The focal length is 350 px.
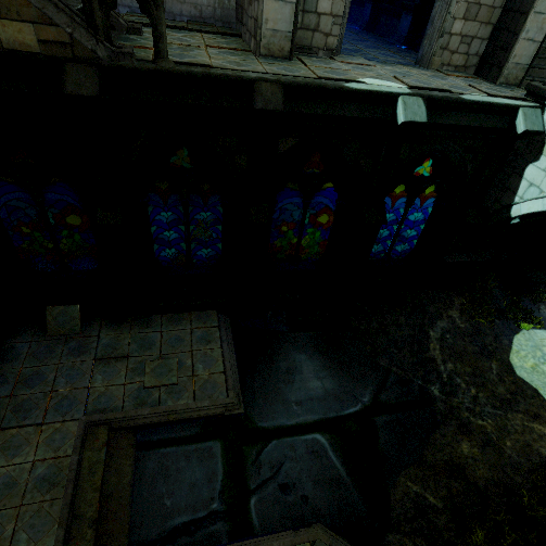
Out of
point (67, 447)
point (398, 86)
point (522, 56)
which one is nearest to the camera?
point (67, 447)

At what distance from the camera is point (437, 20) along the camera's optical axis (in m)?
9.61

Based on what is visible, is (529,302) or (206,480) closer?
(206,480)

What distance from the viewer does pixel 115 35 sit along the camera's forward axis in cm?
778

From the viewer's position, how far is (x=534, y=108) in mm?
8379

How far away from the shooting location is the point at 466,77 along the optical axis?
9.97m

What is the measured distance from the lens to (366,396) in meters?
9.12

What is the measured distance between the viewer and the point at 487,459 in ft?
25.9

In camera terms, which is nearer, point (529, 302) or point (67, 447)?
point (67, 447)

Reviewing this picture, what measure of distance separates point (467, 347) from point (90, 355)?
35.1 ft

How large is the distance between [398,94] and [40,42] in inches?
259

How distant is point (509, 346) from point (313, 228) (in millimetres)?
25281

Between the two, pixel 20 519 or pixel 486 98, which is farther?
pixel 486 98

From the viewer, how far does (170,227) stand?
867 inches

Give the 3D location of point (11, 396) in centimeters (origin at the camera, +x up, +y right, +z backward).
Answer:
(-283, -589, -782)

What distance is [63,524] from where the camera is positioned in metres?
6.04

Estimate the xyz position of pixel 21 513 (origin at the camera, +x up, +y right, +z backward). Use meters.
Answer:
(-4.41, -4.57, -6.13)

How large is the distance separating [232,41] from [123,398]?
908 centimetres

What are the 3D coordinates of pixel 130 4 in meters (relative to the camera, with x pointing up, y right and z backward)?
(7.23, -3.85, -10.23)

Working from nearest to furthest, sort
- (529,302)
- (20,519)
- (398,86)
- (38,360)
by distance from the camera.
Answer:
(20,519) → (398,86) → (38,360) → (529,302)

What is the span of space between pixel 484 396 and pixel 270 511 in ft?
21.8

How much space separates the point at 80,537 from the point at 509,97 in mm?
13009

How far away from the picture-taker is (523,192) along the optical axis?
904 cm
